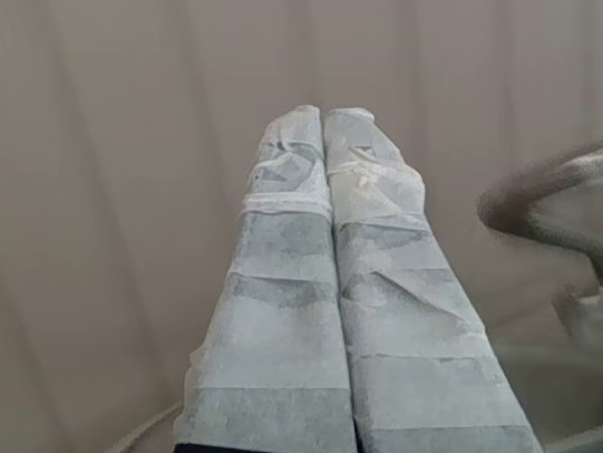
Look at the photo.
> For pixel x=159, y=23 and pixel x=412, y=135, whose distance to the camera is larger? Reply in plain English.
Pixel x=412, y=135 is further away.
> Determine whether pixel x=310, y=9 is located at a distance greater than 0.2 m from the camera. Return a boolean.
true
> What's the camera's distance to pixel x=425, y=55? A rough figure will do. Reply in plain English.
Maybe 0.51 m.
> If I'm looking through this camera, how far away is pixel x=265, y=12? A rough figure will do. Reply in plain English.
0.44 m from the camera.
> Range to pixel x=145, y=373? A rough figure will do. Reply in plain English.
Around 0.51 m.
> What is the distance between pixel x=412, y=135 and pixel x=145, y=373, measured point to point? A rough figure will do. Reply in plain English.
~0.26 m
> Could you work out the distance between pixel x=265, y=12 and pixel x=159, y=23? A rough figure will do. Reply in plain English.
About 0.07 m.
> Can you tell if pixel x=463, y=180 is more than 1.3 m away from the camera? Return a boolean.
false
